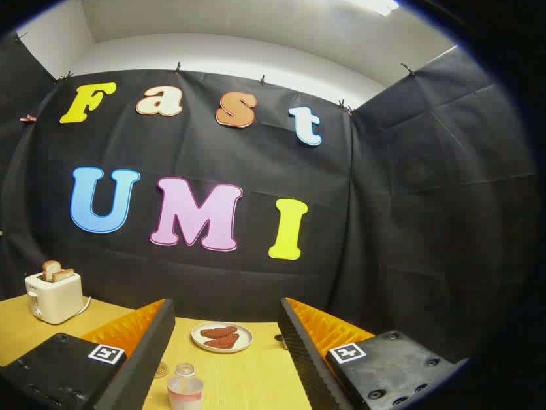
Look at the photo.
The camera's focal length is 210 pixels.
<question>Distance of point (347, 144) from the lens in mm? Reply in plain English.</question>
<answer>Around 1107 millimeters.</answer>
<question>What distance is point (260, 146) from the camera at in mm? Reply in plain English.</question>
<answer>It's about 927 millimeters away.</answer>
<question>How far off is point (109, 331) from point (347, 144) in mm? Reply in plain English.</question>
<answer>They're about 1243 millimeters apart.</answer>
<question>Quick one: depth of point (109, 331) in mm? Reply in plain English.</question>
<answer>That's 67 millimeters.</answer>
